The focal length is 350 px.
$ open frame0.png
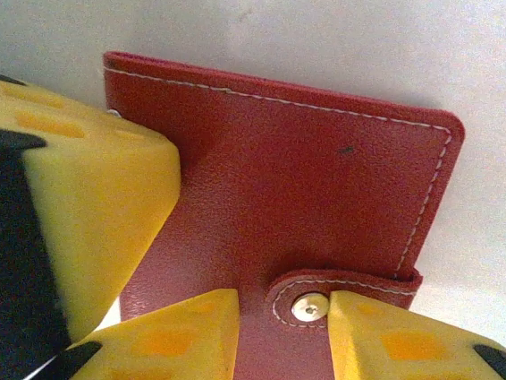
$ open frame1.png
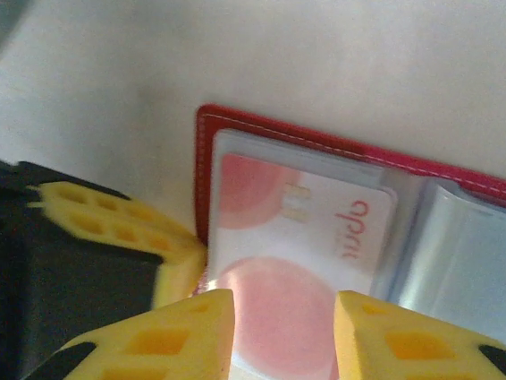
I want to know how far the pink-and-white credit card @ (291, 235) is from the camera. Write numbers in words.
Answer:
one hundred thirteen millimetres
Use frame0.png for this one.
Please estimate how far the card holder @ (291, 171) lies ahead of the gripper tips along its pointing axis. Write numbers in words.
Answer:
six millimetres
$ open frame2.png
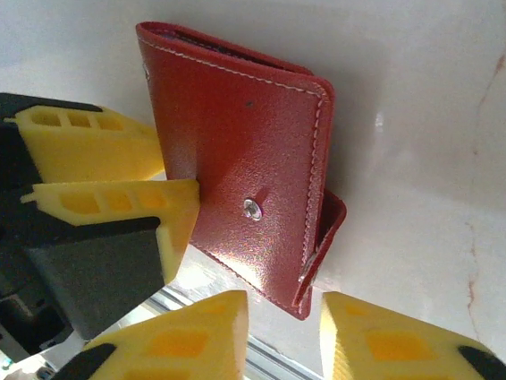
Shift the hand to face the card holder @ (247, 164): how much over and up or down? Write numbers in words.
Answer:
left: thirteen millimetres / up: twenty-four millimetres
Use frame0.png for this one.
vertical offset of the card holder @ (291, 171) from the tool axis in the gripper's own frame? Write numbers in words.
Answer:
up: thirty-seven millimetres
